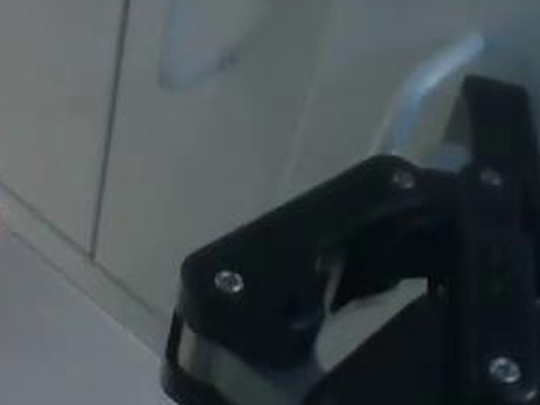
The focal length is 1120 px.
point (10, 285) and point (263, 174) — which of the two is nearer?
point (263, 174)

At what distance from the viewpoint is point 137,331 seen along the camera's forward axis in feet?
1.447

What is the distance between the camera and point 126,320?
443 millimetres

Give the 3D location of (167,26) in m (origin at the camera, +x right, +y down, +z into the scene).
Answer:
(-0.031, -0.053, 0.347)

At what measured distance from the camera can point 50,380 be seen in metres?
1.354

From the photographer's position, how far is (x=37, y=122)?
1.386ft

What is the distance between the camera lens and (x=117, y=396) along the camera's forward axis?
134.4cm

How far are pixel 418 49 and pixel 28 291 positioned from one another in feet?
3.902

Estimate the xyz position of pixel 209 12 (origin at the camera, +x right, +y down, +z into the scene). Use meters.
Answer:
(-0.017, -0.055, 0.335)

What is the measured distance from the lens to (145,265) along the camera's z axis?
0.418m

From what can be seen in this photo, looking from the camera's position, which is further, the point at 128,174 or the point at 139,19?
the point at 128,174

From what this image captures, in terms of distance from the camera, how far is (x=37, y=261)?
4.707 ft

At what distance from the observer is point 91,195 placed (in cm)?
42.1

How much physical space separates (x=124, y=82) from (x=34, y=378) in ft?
3.404

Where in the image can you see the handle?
(415,100)

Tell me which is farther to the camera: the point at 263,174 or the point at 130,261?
the point at 130,261

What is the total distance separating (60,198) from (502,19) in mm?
222

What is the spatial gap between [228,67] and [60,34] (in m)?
0.077
